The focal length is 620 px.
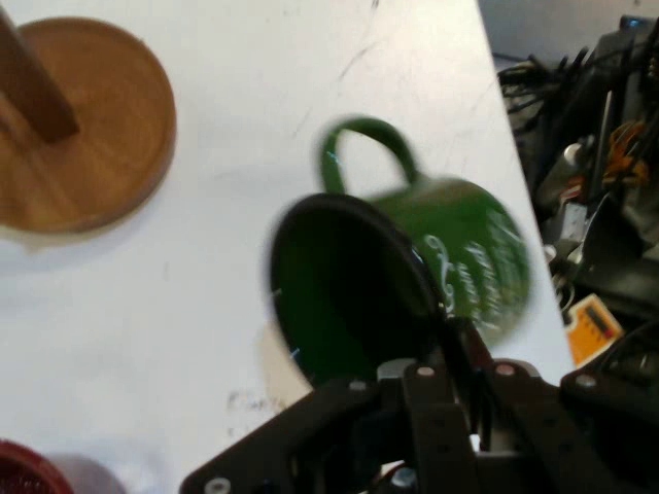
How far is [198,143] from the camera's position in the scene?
40.6 centimetres

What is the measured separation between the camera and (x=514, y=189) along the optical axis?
0.396 m

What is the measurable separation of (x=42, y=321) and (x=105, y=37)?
0.192m

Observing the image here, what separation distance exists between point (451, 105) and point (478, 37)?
0.182 ft

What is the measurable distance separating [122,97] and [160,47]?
0.156 ft

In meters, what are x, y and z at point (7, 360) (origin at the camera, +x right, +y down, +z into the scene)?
(-0.189, 0.067, 0.369)

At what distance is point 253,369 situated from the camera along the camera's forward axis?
0.365 m

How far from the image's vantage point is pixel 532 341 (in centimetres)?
37.0

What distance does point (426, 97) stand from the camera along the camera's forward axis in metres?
0.414

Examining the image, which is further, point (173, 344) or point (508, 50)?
point (508, 50)

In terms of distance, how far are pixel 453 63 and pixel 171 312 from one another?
0.246m

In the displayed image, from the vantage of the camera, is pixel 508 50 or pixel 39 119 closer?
pixel 39 119

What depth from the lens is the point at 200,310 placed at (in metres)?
0.375

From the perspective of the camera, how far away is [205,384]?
36.3 cm

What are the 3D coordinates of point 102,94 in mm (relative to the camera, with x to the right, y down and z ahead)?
(-148, -99, 409)

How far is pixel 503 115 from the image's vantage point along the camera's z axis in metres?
0.409

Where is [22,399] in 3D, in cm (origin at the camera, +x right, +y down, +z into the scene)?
(-17.8, 8.9, 36.3)

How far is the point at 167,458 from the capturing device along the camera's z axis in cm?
35.2

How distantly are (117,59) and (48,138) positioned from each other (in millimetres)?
70

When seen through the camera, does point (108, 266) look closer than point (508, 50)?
Yes

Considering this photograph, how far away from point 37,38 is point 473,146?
29.7cm
